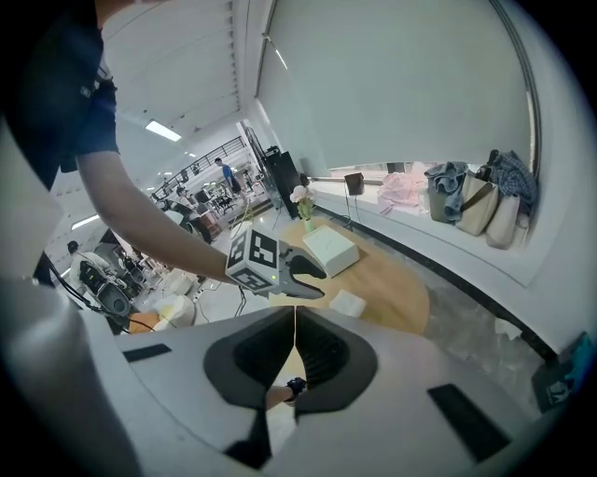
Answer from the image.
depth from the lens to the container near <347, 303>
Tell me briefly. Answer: That's 37.4cm.
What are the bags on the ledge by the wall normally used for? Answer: Carrying belongings.
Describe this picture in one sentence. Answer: A fisheye view over a gripper's jaws shows a person's arm with a marker-covered cube at the wrist reaching over a wooden table, in a large room with other people and equipment in the background.
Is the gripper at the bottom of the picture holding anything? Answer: No, it doesn't appear to be holding anything.
